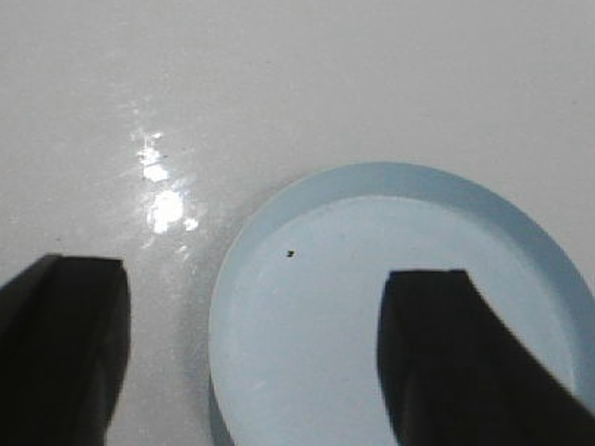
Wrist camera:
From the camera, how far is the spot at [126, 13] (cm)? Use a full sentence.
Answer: The spot at [126, 13] sits 43.2 centimetres from the camera.
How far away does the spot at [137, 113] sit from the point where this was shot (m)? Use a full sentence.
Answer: Looking through the camera, the spot at [137, 113] is about 0.396 metres away.
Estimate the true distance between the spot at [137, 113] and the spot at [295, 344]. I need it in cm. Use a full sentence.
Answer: The spot at [137, 113] and the spot at [295, 344] sit about 15.6 centimetres from each other.
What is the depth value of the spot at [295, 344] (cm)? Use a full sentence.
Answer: The distance from the camera to the spot at [295, 344] is 34.4 centimetres.
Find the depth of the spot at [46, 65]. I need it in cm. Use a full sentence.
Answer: From where the picture was taken, the spot at [46, 65] is about 40.5 centimetres away.
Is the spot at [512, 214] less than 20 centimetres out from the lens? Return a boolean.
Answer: False
